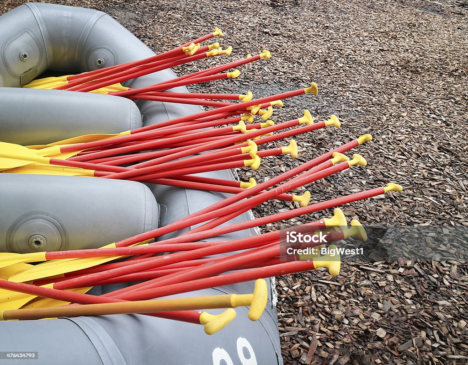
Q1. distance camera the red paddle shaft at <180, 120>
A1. 1.99 m

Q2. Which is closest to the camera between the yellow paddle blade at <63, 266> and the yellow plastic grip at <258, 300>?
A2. the yellow plastic grip

